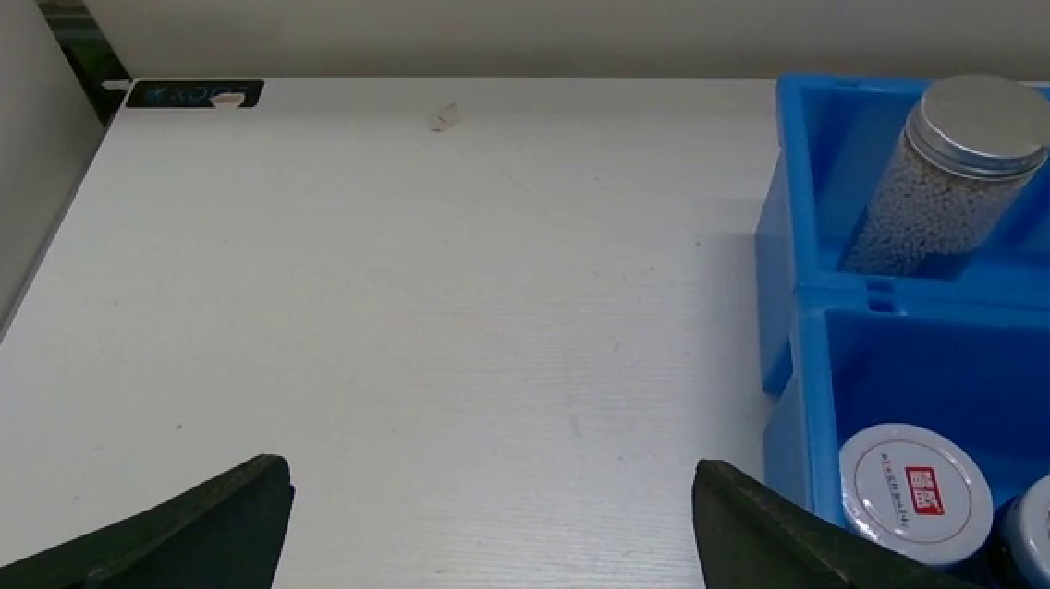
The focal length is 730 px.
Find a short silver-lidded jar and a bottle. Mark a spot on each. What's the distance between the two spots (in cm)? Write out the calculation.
Short silver-lidded jar: pixel (980, 132), depth ≈ 31.1 cm
Bottle: pixel (915, 492), depth ≈ 28.5 cm
Offset across the image ≈ 15.9 cm
Depth offset = 31.1 − 28.5 = 2.6 cm
Total distance = √(offset across the image² + depth offset²) = √(15.9² + 2.6²) = 16.1 cm
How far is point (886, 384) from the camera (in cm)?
35.8
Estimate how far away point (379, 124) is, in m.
0.56
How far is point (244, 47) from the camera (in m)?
0.59
